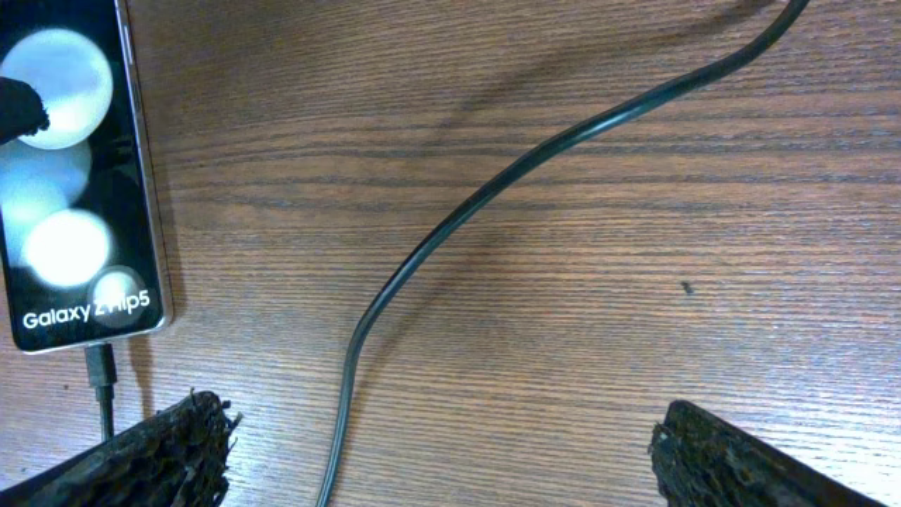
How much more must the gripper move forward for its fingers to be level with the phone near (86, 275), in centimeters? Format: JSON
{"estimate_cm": 11.1}
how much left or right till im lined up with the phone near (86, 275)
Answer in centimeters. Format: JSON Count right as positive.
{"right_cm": -16.5}
